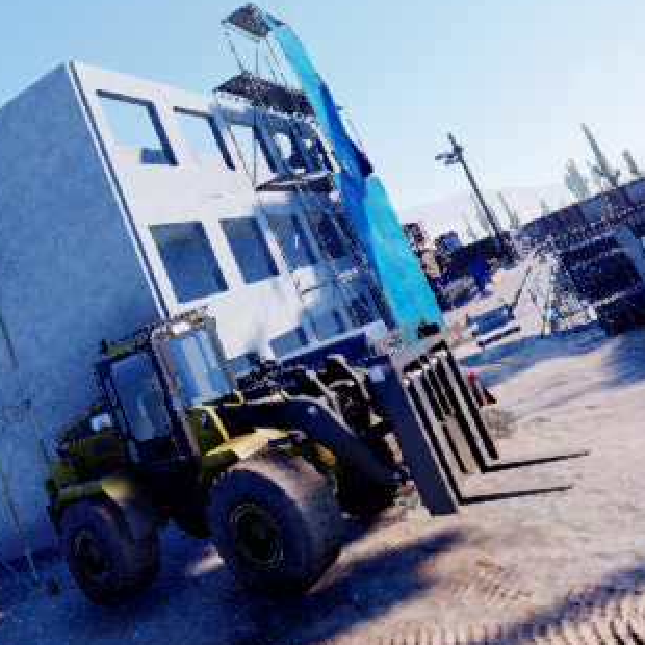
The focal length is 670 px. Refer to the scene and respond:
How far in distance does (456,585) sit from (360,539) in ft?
8.90

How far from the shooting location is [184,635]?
1044 centimetres

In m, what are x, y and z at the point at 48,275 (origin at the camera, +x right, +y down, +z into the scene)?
(-7.34, -1.22, 16.87)

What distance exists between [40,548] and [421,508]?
11726 millimetres

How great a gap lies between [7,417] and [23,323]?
2.49 meters

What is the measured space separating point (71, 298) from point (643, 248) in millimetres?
15532

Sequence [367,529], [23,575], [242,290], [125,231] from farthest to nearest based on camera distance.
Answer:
[242,290] → [23,575] → [125,231] → [367,529]

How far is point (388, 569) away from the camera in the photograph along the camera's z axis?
33.6 ft

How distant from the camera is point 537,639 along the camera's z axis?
7.44 metres

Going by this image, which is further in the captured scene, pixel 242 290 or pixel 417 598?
pixel 242 290

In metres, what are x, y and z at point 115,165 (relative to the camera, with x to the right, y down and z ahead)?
(-5.30, -3.99, 15.99)

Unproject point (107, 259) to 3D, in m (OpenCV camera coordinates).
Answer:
(-5.49, -1.60, 16.20)

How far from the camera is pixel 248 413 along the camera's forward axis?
10.8 metres

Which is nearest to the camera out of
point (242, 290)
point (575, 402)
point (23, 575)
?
point (575, 402)

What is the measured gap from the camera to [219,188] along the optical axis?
2105cm

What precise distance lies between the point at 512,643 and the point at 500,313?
1609cm

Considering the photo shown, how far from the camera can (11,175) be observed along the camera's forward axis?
16.7 meters

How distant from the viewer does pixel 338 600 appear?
387 inches

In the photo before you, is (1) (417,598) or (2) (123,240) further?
(2) (123,240)

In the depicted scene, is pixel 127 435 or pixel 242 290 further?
pixel 242 290

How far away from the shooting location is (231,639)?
9723mm

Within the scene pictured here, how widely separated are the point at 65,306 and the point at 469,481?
1048 cm

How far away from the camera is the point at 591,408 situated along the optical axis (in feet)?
46.2
